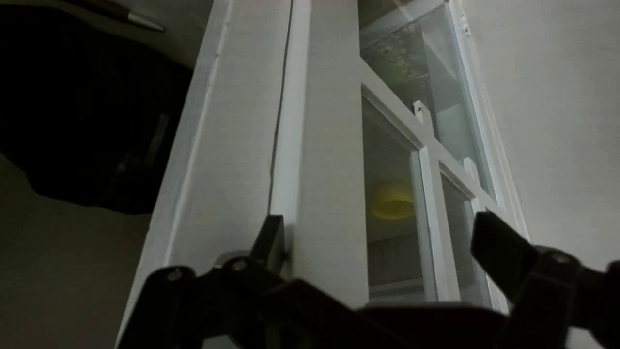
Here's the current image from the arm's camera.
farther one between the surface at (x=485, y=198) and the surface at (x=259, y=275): The surface at (x=485, y=198).
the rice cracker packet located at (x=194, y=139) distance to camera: Rice cracker packet not found.
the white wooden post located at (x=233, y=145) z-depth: 17.0 centimetres.
